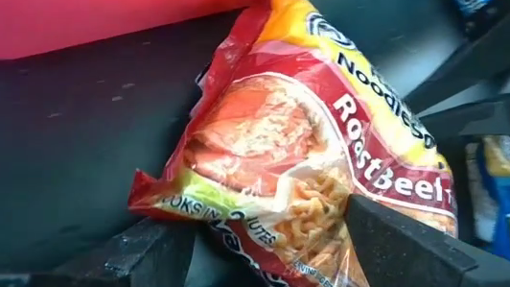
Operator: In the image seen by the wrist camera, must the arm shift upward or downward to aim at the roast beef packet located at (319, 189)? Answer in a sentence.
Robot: Move up in the image.
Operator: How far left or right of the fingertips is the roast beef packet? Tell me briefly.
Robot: Roughly 0.014 metres right for the roast beef packet.
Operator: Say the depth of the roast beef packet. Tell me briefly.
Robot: 0.099 metres, roughly.
